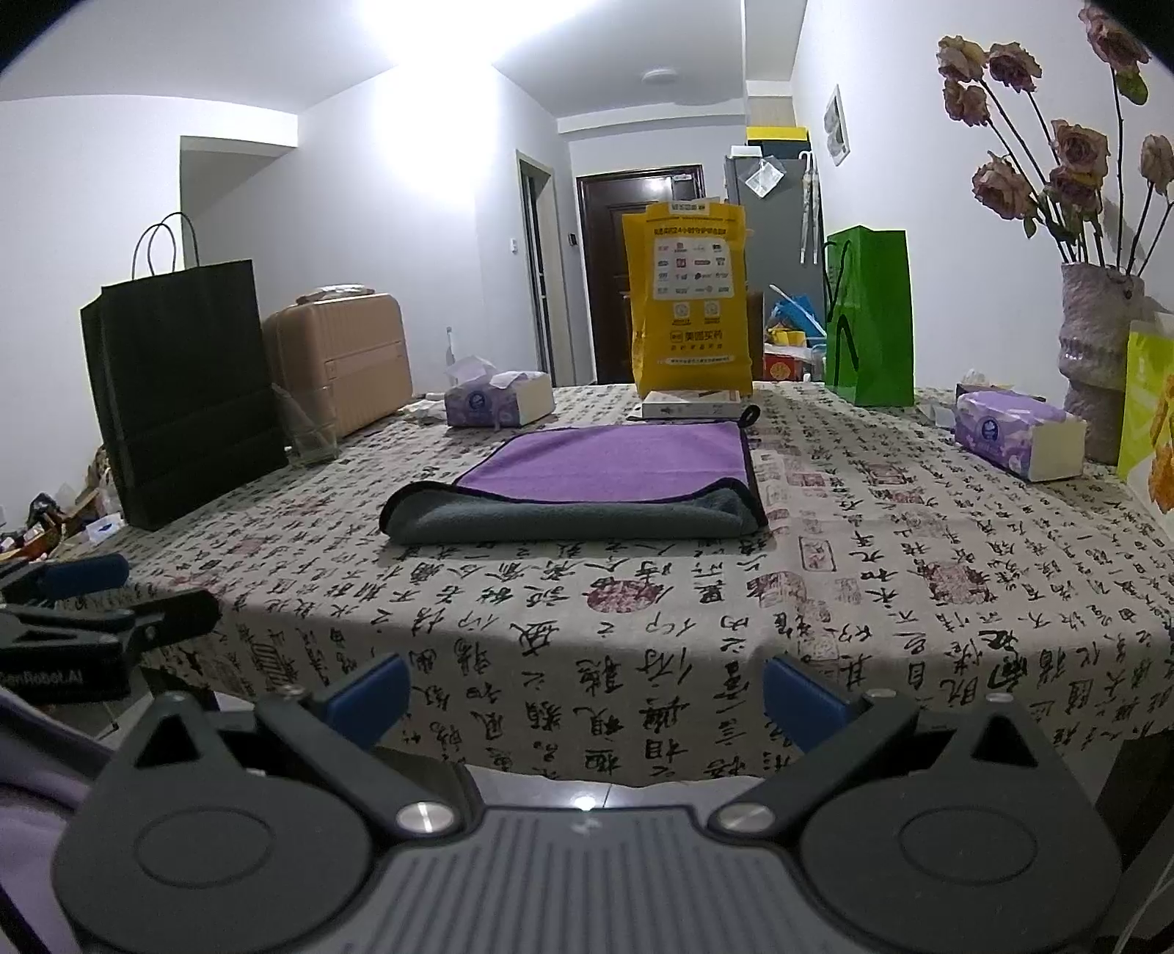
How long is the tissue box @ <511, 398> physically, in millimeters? 161 millimeters.
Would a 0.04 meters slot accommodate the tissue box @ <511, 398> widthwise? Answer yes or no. No.
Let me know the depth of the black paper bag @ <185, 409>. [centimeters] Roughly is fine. 56 centimeters.
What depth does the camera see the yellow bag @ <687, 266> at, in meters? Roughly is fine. 0.70 meters.
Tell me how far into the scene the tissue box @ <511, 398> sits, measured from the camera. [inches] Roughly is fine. 28 inches.
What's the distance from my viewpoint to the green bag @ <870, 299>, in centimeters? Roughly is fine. 64 centimeters.
